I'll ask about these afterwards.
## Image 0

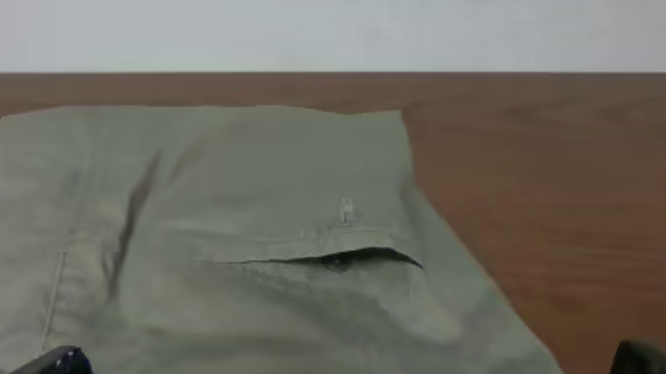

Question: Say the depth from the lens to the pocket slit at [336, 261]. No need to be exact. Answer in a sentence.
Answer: It's 26 cm away.

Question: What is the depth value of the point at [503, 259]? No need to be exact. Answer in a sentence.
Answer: The depth is 35 cm.

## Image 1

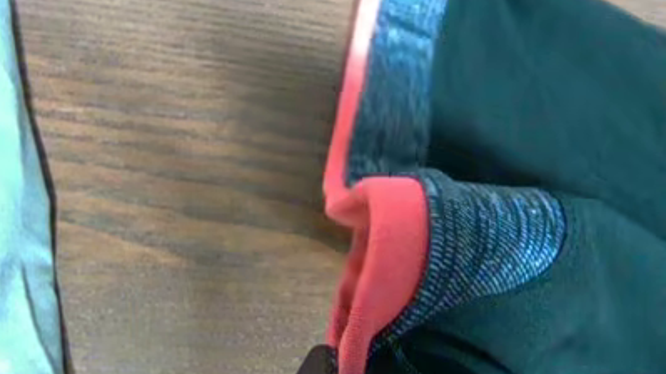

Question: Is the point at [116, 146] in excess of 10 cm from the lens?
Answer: Yes.

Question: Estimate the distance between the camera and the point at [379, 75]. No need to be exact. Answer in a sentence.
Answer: That's 28 cm.

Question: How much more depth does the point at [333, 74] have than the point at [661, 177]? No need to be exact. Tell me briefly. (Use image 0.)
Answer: Roughly 18 cm.

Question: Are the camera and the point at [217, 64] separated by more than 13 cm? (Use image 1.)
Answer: Yes.

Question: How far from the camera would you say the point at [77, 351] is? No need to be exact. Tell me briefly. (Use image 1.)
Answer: Close to 22 cm.

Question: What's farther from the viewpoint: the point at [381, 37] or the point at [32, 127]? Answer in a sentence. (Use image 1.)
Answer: The point at [381, 37] is more distant.

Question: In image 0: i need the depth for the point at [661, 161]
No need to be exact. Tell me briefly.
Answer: Somewhere near 45 cm.

